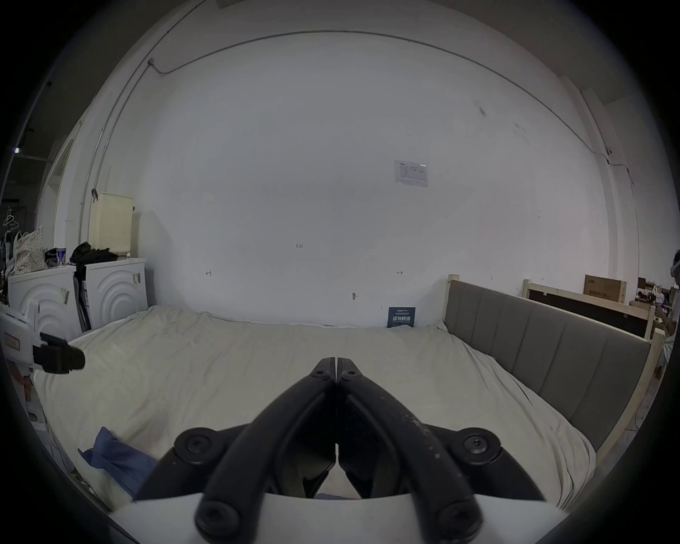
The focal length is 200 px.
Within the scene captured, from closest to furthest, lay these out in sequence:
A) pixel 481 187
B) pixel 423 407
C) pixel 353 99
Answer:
pixel 423 407
pixel 353 99
pixel 481 187

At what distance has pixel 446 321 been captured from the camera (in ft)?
3.57

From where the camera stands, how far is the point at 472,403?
43.3cm

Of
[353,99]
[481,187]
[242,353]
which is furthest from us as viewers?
[481,187]

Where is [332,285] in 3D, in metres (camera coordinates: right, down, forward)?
(-0.045, 0.078, 1.201)

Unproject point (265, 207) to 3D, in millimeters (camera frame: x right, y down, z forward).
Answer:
(-467, -408, 1153)

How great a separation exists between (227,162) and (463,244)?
1709 millimetres

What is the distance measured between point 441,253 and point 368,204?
0.56 meters

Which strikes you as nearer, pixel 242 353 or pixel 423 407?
pixel 423 407

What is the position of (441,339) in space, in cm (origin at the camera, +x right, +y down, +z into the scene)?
(52.9, 35.0, 92.7)

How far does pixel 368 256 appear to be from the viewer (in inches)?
46.78

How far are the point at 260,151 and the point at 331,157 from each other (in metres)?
0.48

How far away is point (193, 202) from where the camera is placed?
113.9cm

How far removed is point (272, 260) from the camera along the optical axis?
118.4cm

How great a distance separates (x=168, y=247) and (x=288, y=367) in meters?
1.34

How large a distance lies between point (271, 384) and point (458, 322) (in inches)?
37.36

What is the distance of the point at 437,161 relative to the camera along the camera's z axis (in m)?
1.13

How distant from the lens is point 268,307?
3.961 feet

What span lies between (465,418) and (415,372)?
0.913ft

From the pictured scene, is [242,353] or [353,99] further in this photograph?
[353,99]

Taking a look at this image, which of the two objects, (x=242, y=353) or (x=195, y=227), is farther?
(x=195, y=227)

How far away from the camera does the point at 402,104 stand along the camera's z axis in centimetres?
108.2

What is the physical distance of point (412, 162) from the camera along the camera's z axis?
1.13 m
